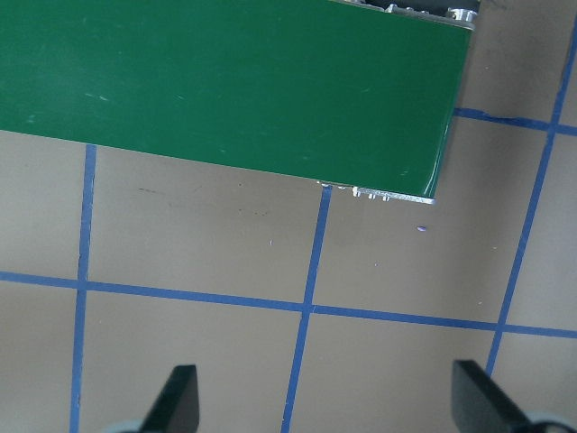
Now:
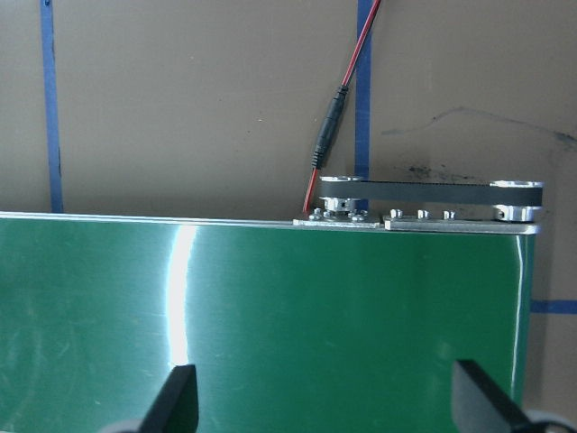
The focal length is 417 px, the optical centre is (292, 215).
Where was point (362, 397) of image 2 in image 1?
[355, 127]
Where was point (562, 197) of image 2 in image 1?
[480, 38]
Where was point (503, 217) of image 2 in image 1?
[455, 18]
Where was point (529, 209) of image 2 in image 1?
[471, 13]
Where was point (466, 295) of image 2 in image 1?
[429, 64]
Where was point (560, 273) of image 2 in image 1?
[470, 90]
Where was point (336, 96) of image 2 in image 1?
out of view
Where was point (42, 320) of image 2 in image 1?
[114, 45]
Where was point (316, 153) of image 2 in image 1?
out of view
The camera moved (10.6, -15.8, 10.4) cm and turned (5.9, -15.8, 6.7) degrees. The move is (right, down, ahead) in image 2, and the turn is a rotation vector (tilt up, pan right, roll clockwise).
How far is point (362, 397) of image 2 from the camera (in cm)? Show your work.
In image 1: (355, 127)
Lens distortion: small
Without the rotation = (355, 127) rotated by (-5.9, 15.8, -6.7) degrees = (469, 152)
Parallax in y = 152 - 397 = -245 px
Pixels from centre = 152 - 215 = -63 px
Depth = (focal length · move down - pixels from centre · move ahead) / parallax = (417 · (-15.8) - (-63) · 10.4) / (-245) = (-6588.6 - (-655.2)) / (-245) = -5933.4 / (-245) = 24.2 cm
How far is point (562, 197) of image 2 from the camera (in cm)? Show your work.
In image 1: (480, 38)
Lens distortion: small
Without the rotation = (480, 38) rotated by (-5.9, 15.8, -6.7) degrees = (605, 31)
Parallax in y = 31 - 197 = -166 px
Pixels from centre = 31 - 215 = -184 px
Depth = (focal length · move down - pixels from centre · move ahead) / parallax = (417 · (-15.8) - (-184) · 10.4) / (-166) = (-6588.6 - (-1913.6)) / (-166) = -4675 / (-166) = 28.2 cm
